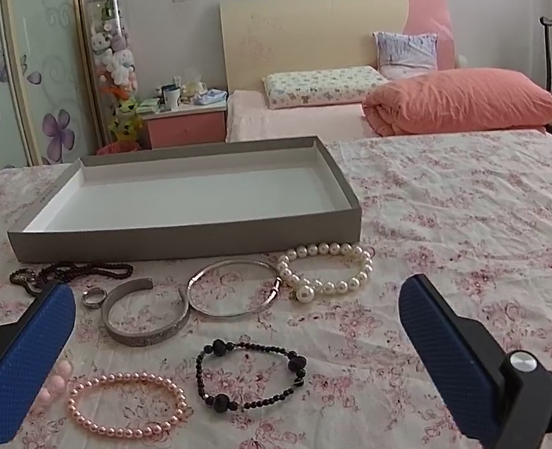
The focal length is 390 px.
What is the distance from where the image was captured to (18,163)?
4.696 ft

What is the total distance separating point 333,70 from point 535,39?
1.792 m

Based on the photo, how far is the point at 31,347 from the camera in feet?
0.260

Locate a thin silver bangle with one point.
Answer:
(236, 296)

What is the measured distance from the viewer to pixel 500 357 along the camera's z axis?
75 millimetres

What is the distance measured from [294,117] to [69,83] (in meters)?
1.297

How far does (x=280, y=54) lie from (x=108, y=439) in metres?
2.289

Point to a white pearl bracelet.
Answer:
(325,268)

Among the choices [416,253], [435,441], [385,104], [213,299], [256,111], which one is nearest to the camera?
[435,441]

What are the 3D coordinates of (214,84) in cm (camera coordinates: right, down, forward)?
(-37.4, -86.6, 229.8)

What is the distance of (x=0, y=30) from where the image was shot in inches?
47.45

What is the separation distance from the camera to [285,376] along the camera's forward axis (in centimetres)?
22.2

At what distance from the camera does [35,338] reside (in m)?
0.082

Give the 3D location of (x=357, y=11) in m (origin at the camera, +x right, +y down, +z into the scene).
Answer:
(0.523, -1.263, 2.082)

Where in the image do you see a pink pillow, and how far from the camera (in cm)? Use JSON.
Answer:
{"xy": [461, 103], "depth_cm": 118.0}

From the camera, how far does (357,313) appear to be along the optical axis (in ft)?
0.869

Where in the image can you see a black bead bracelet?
(252, 375)

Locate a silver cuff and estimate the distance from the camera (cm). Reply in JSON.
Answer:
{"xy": [144, 322], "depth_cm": 26.4}

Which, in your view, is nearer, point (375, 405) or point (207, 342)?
point (375, 405)

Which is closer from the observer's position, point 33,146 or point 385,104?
point 385,104

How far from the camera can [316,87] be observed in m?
1.897

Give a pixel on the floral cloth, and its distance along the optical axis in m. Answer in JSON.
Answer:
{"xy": [461, 239], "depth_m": 0.329}

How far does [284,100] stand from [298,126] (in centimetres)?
31.8
